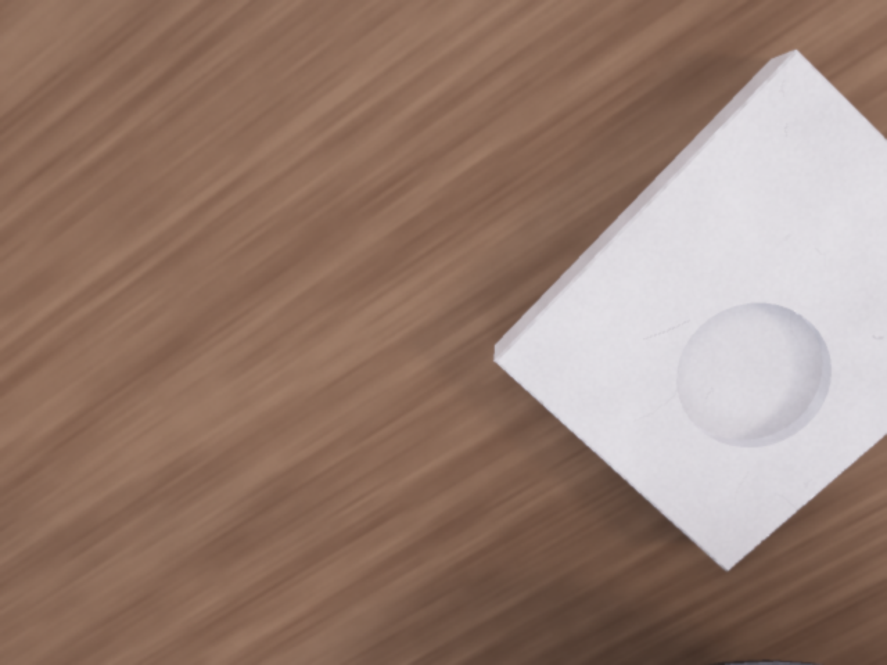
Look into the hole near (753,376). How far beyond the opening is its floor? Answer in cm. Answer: 0.4
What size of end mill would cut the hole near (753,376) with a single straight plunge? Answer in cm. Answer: 2.6
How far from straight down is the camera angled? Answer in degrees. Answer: 13
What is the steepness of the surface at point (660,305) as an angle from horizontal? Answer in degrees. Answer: 0
